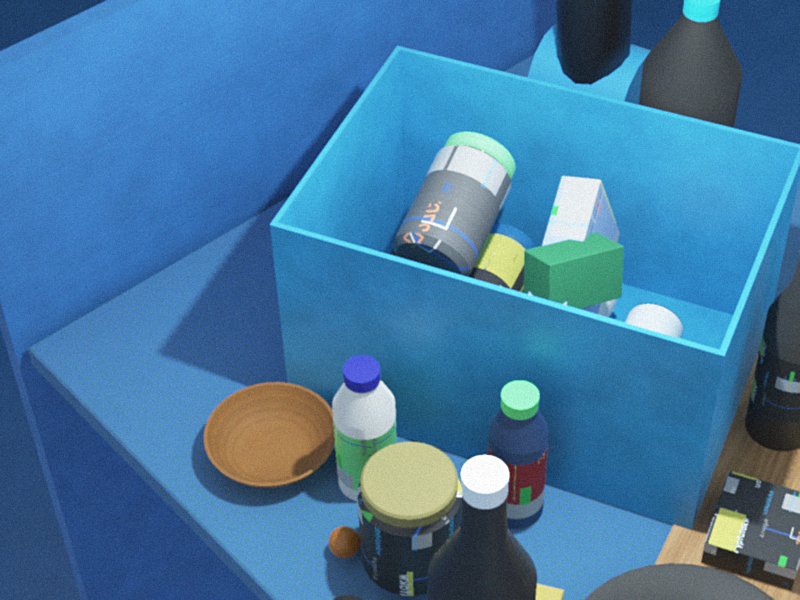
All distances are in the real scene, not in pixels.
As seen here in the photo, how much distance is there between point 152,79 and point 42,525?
1077 mm

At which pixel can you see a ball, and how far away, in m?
[344, 542], 1.309 m

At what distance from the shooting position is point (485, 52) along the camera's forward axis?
175.6 cm

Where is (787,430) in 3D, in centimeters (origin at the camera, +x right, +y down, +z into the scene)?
(33.7, 11.3, 137.2)

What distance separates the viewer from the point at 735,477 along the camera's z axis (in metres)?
1.337

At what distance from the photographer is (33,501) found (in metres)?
2.353

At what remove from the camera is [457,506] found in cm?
125.1

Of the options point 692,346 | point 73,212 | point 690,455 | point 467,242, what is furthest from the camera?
point 73,212

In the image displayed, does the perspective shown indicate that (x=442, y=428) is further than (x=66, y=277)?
No

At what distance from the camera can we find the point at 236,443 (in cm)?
140.9

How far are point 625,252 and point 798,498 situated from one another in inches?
12.05

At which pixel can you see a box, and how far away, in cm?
(756,531), 129.8 cm

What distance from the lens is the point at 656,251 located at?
1.490 metres

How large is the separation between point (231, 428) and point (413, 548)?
248mm

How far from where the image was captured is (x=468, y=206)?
1.371m

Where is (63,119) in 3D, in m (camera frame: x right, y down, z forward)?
(-0.296, -0.159, 1.389)

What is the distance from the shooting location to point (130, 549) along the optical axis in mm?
1813

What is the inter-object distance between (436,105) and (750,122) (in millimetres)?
1582

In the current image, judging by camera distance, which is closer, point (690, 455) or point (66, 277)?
point (690, 455)
